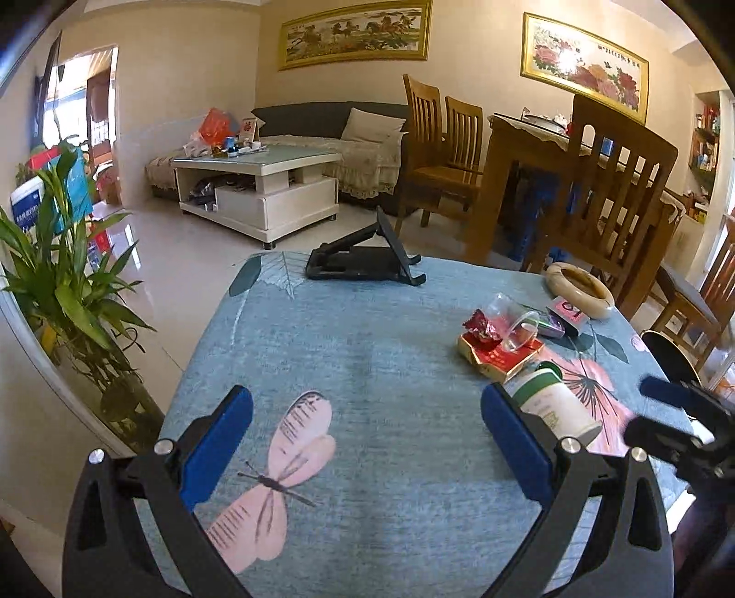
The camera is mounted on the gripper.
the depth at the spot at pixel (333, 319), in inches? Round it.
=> 12 in
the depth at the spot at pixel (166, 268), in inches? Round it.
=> 47 in
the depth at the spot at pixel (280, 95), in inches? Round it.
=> 103 in
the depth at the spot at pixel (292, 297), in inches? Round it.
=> 12 in
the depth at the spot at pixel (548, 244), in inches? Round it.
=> 34 in
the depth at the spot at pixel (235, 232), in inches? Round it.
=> 61 in
